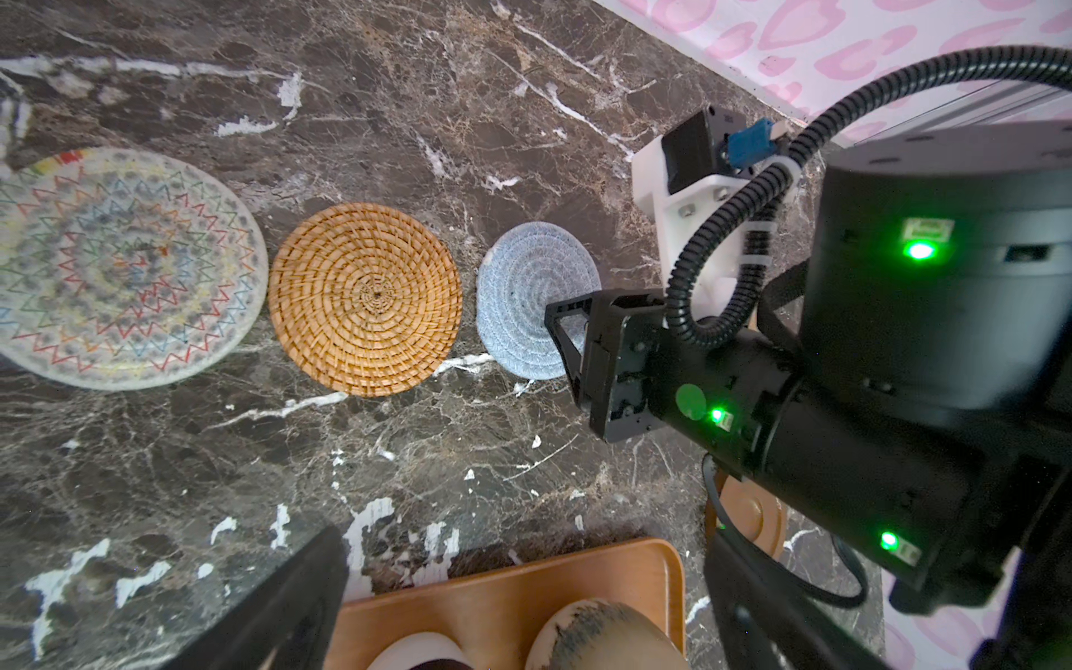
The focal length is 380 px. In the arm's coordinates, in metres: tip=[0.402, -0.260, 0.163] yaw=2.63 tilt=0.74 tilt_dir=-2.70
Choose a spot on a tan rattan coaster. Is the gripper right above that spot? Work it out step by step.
Tan rattan coaster: at (366, 299)
Going straight down, the gripper lands at: (401, 452)
Offset right in the image ≈ -0.024 m
Offset up in the image ≈ 0.085 m
Image right, in the arm's axes = (cos(yaw), sin(yaw)) = (cos(2.63), sin(2.63)) = (-0.872, 0.490)
Image up, in the arm's axes = (-sin(yaw), cos(yaw)) = (-0.490, -0.872)
Move = offset right · image right + offset up · image up = -0.024 · (-0.872, 0.490) + 0.085 · (-0.490, -0.872) = (-0.021, -0.086) m
New position = tip + move = (0.402, -0.260) + (-0.021, -0.086) = (0.381, -0.346) m
Length of the move = √((-0.021)² + (-0.086)²) = 0.089 m
Lined up (within 0.02 m)? 0.089 ≥ 0.02, so no
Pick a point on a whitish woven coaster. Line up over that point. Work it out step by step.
Whitish woven coaster: at (121, 267)
Going straight down, the gripper lands at: (401, 452)
Offset right in the image ≈ -0.129 m
Offset up in the image ≈ 0.089 m
Image right, in the arm's axes = (cos(yaw), sin(yaw)) = (cos(2.63), sin(2.63)) = (-0.872, 0.490)
Image up, in the arm's axes = (-sin(yaw), cos(yaw)) = (-0.490, -0.872)
Move = offset right · image right + offset up · image up = -0.129 · (-0.872, 0.490) + 0.089 · (-0.490, -0.872) = (0.069, -0.141) m
New position = tip + move = (0.402, -0.260) + (0.069, -0.141) = (0.471, -0.401) m
Length of the move = √(0.069² + (-0.141)²) = 0.157 m
Lined up before the move (within 0.02 m)? 0.157 ≥ 0.02, so no
